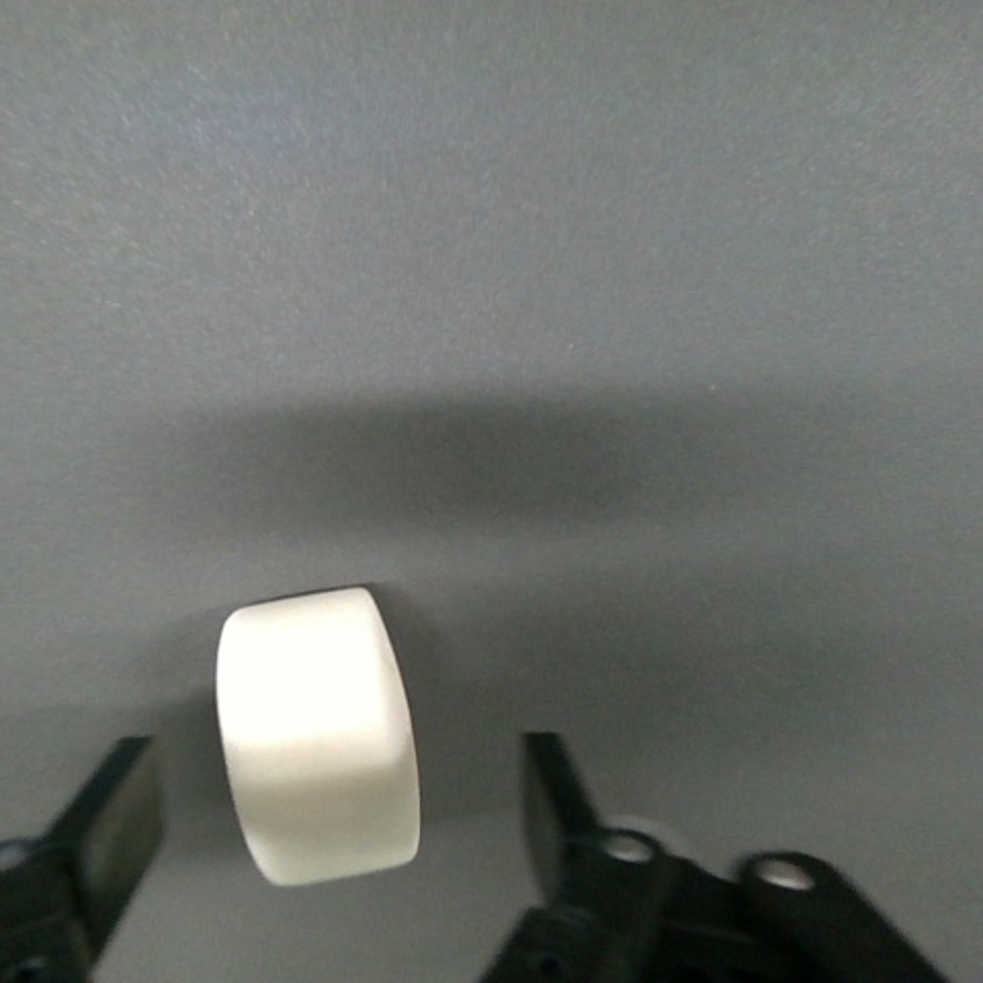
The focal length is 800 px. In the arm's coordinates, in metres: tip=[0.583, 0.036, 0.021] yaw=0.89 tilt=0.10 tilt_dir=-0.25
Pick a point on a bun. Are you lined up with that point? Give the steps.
Bun: pixel (320, 734)
Spot straight below the gripper: (343, 800)
Gap right in the picture ≈ -0.004 m
Gap up in the picture ≈ 0.022 m
Picture right, in the arm's axes = (cos(yaw), sin(yaw)) = (cos(0.89), sin(0.89)) = (0.629, 0.777)
Picture up, in the arm's axes = (-sin(yaw), cos(yaw)) = (-0.777, 0.629)
Move = gap right × picture right + gap up × picture up = -0.004 × (0.629, 0.777) + 0.022 × (-0.777, 0.629) = (-0.020, 0.011) m
New position = tip + move = (0.583, 0.036) + (-0.020, 0.011) = (0.563, 0.047) m
Distance to move = √((-0.020)² + 0.011²) = 0.023 m
Lined up (within 0.02 m)? 0.023 ≥ 0.02, so no
